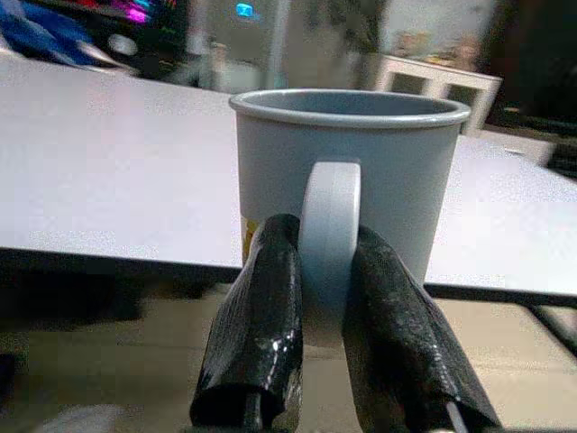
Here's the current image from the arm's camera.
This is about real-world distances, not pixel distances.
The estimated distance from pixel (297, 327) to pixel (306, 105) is 0.122 m.
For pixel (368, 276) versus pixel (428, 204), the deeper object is pixel (428, 204).
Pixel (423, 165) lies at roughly 0.105 m from the camera.
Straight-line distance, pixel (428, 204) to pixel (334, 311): 0.056 m.
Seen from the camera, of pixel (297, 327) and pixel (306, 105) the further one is pixel (306, 105).
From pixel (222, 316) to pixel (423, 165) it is 0.071 m.
